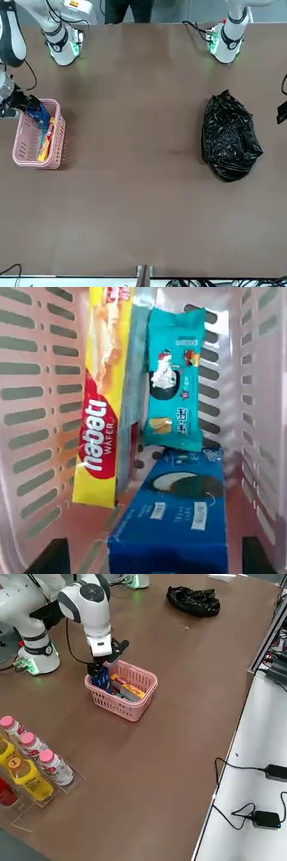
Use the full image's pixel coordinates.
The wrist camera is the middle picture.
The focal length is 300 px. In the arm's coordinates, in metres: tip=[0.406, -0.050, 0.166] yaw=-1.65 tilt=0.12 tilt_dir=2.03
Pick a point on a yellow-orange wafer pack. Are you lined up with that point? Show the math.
Yellow-orange wafer pack: pixel (106, 404)
Where the gripper would land: (158, 539)
Gap right in the image ≈ -0.046 m
Gap up in the image ≈ 0.067 m
Image right, in the arm's axes = (cos(yaw), sin(yaw)) = (cos(-1.65), sin(-1.65)) = (-0.079, -0.997)
Image up, in the arm's axes = (-sin(yaw), cos(yaw)) = (0.997, -0.079)
Move = gap right × image right + gap up × image up = -0.046 × (-0.079, -0.997) + 0.067 × (0.997, -0.079) = (0.070, 0.041) m
Goal = tip + move = (0.406, -0.050) + (0.070, 0.041) = (0.476, -0.009) m
Distance to move = √(0.070² + 0.041²) = 0.081 m
Lined up (within 0.02 m)? 0.081 ≥ 0.02, so no
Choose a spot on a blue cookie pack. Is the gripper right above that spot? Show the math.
Blue cookie pack: pixel (174, 535)
Where the gripper would land: (158, 539)
Gap right in the image ≈ 0.009 m
Gap up in the image ≈ 0.008 m
Image right, in the arm's axes = (cos(yaw), sin(yaw)) = (cos(-1.65), sin(-1.65)) = (-0.079, -0.997)
Image up, in the arm's axes = (-sin(yaw), cos(yaw)) = (0.997, -0.079)
Move = gap right × image right + gap up × image up = 0.009 × (-0.079, -0.997) + 0.008 × (0.997, -0.079) = (0.007, -0.010) m
Goal = tip + move = (0.406, -0.050) + (0.007, -0.010) = (0.413, -0.060) m
Distance to move = √(0.007² + (-0.010)²) = 0.012 m
Lined up (within 0.02 m)? 0.012 < 0.02, so yes
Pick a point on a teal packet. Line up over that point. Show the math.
Teal packet: pixel (174, 389)
Where the gripper would land: (158, 539)
Gap right in the image ≈ -0.005 m (measured parallel to the ground, though from here the point appears right of the landing spot)
Gap up in the image ≈ 0.075 m
Image right, in the arm's axes = (cos(yaw), sin(yaw)) = (cos(-1.65), sin(-1.65)) = (-0.079, -0.997)
Image up, in the arm's axes = (-sin(yaw), cos(yaw)) = (0.997, -0.079)
Move = gap right × image right + gap up × image up = -0.005 × (-0.079, -0.997) + 0.075 × (0.997, -0.079) = (0.075, -0.001) m
Goal = tip + move = (0.406, -0.050) + (0.075, -0.001) = (0.481, -0.051) m
Distance to move = √(0.075² + (-0.001)²) = 0.075 m
Already lined up (within 0.02 m)? 0.075 ≥ 0.02, so no
